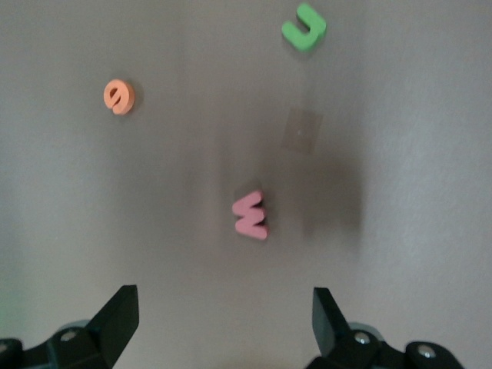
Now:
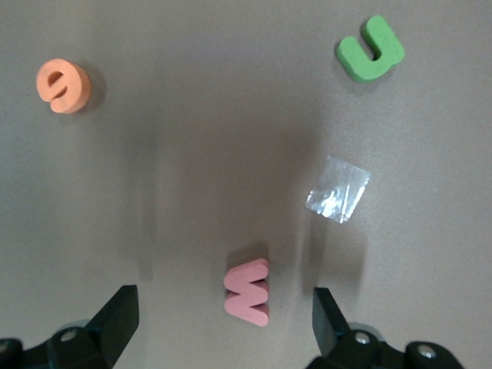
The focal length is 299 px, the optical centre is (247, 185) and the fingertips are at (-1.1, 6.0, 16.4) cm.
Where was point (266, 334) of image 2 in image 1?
[267, 246]
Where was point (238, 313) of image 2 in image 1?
[245, 231]
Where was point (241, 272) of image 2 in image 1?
[243, 200]
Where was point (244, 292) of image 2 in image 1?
[247, 215]
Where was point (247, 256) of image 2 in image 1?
[247, 190]
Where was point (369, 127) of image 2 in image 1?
[316, 82]
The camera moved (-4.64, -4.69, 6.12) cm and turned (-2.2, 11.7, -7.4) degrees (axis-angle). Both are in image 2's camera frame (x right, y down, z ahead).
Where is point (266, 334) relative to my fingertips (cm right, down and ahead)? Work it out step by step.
Match in image 1: (267, 246)
Lens distortion: small
With the camera's turn undone = (267, 246) rotated by (2.2, -11.7, 7.4) degrees = (199, 233)
Shift in y = 233 - 334 = -101 px
Pixels from centre = 233 - 185 = 48 px
Depth = (focal length * move down - pixels from centre * move ahead) / shift = (299 * (-4.69) - 48 * 6.12) / (-101) = (-1402.31 - 293.76) / (-101) = -1696.07 / (-101) = 16.8 cm
Right of the camera = (x - centre x) * depth / focal length = (266 - 247) * 16.8 / 299 = 1.1 cm
Down from the camera = (y - centre y) * depth / focal length = (334 - 185) * 16.8 / 299 = 8.4 cm
Offset = (right, down, depth) - fingertips = (1.1, 8.4, 16.8) - (-1.1, 6.0, 16.4) = (2.2, 2.4, 0.4) cm
Would the fingertips close on that exact spot? no
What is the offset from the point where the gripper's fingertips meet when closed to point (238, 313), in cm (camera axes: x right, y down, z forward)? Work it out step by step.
Match in image 1: (245, 231)
Lens distortion: small
With the camera's turn undone = (245, 231) rotated by (2.2, -11.7, 7.4) degrees = (178, 216)
Shift in y = 216 - 313 = -97 px
Pixels from centre = 216 - 185 = 31 px
Depth = (focal length * move down - pixels from centre * move ahead) / shift = (299 * (-4.69) - 31 * 6.12) / (-97) = (-1402.31 - 189.72) / (-97) = -1592.03 / (-97) = 16.4 cm
Right of the camera = (x - centre x) * depth / focal length = (238 - 247) * 16.4 / 299 = -0.5 cm
Down from the camera = (y - centre y) * depth / focal length = (313 - 185) * 16.4 / 299 = 7.0 cm
Offset = (right, down, depth) - fingertips = (-0.5, 7.0, 16.4) - (-1.1, 6.0, 16.4) = (0.6, 1.0, 0.0) cm
Would the fingertips close on that exact spot? maybe
